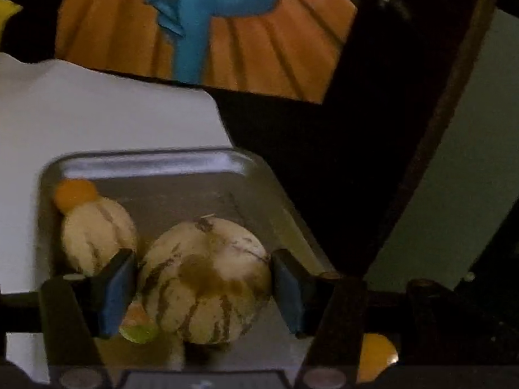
The striped melon-like fruit at pixel (x=203, y=284) has a depth from the camera of 14 centimeters.
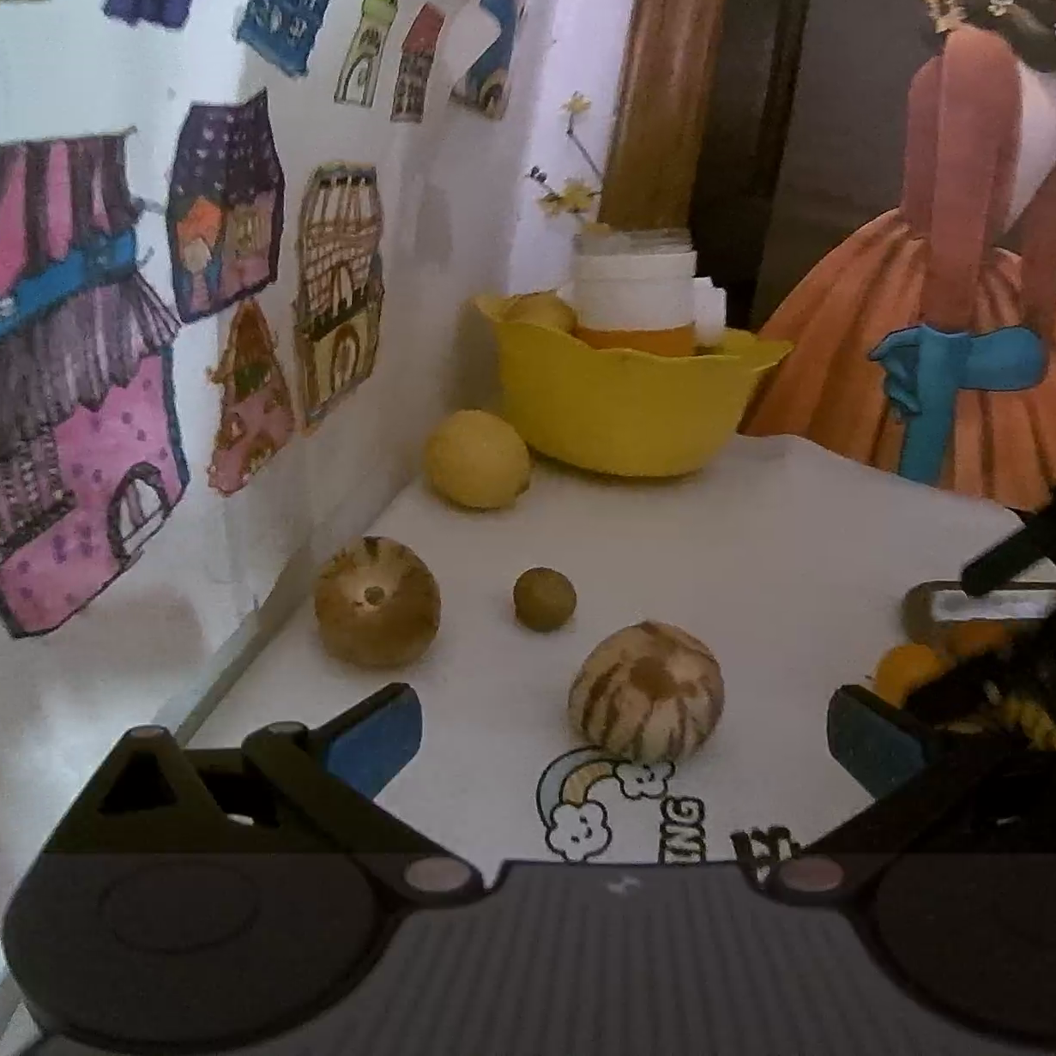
The striped melon at pixel (x=649, y=690) has a depth from the camera of 20 centimeters.
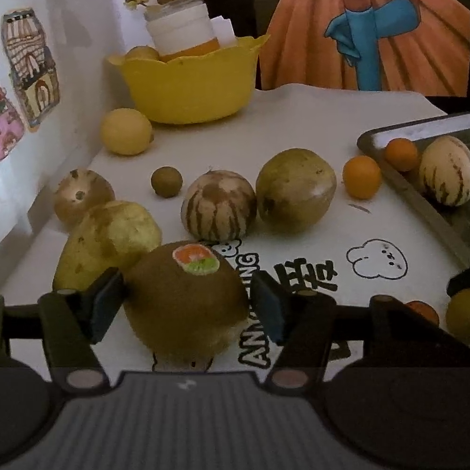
The striped fruit at pixel (x=219, y=207) has a depth from the camera of 22 centimeters.
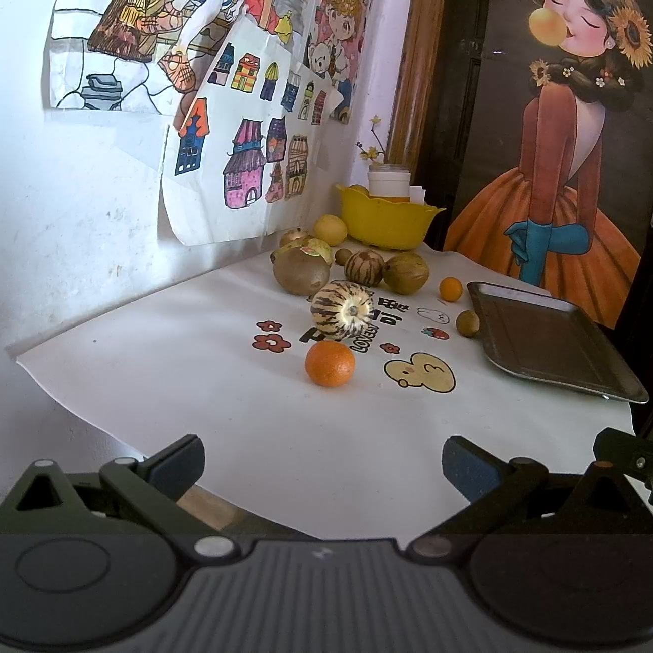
The orange at pixel (x=329, y=361) has a depth from the camera of 25 centimeters.
